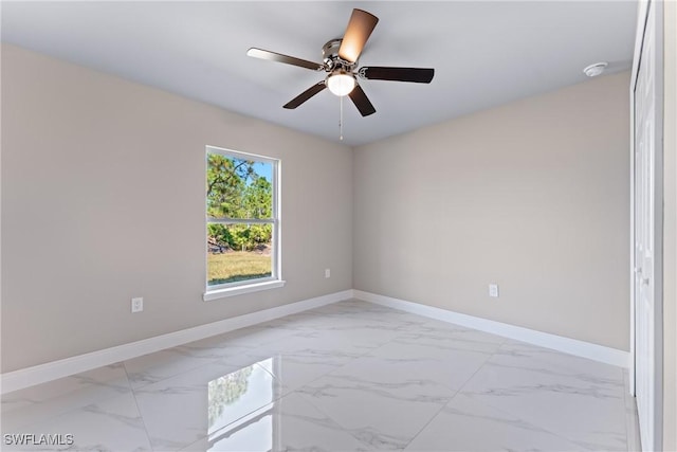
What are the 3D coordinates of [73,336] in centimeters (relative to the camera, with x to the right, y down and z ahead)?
(-201, 84, 239)

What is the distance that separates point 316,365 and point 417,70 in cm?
224

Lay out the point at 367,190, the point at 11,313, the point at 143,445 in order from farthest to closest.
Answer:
the point at 367,190, the point at 11,313, the point at 143,445

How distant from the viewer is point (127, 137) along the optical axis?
8.66 ft

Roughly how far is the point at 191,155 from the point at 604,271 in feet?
12.4

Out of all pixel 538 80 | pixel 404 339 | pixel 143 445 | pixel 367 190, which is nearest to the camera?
pixel 143 445

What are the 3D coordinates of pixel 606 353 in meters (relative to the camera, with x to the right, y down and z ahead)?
(2.18, 1.03, 2.55)

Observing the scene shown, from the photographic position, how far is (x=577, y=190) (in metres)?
2.70

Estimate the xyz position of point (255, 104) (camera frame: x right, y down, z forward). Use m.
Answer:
(-0.82, -1.20, 3.11)

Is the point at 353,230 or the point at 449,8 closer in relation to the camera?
the point at 449,8

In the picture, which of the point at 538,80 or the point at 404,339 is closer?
the point at 538,80

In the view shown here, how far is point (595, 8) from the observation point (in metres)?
1.75

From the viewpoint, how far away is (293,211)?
13.0 ft

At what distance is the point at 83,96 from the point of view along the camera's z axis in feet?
7.94

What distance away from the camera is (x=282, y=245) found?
3.86 metres

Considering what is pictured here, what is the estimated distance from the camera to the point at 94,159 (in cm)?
248

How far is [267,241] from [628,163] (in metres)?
3.47

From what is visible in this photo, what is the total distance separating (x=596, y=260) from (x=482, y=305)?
1.08 m

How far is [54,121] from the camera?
230 cm

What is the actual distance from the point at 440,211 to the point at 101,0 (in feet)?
11.0

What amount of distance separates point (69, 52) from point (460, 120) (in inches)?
137

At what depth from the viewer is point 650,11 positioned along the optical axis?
50.1 inches

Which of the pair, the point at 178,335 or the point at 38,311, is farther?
the point at 178,335
